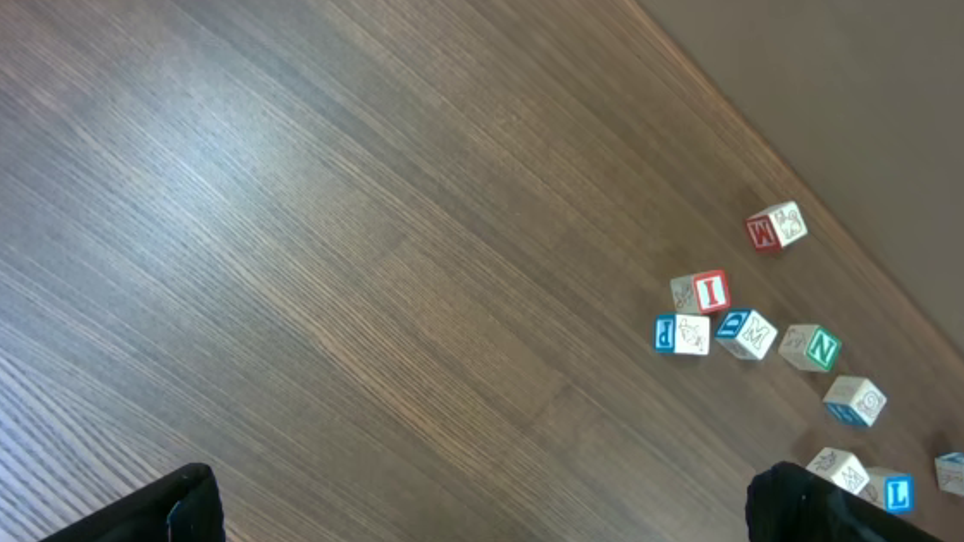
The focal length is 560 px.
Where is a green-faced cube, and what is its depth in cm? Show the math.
Position in the image: (809, 348)
Edge pixels: (799, 369), (820, 326)
Size in the image = √((820 - 799)² + (369 - 326)²) = 48 px
Physical size ≈ 4.2 cm
Distance = focal length × physical size / size in the image = 560 × 4.2 / 48 = 49.0 cm
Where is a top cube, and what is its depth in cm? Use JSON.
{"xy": [775, 226], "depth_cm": 45.9}
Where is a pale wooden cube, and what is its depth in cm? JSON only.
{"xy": [835, 465], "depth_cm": 46.9}
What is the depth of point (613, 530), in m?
0.433
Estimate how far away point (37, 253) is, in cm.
34.6
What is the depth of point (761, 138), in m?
0.501
